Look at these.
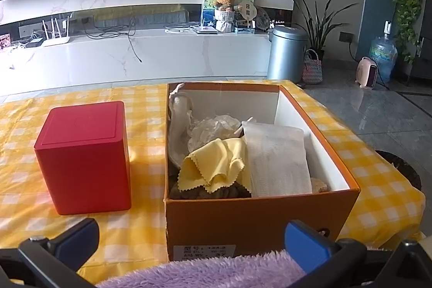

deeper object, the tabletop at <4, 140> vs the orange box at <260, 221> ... the tabletop
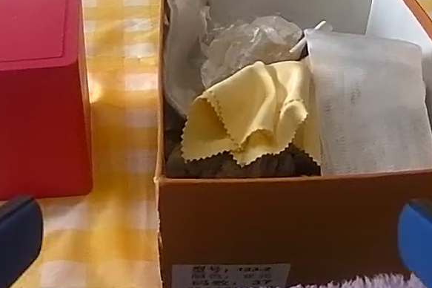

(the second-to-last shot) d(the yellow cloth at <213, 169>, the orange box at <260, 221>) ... 9 centimeters
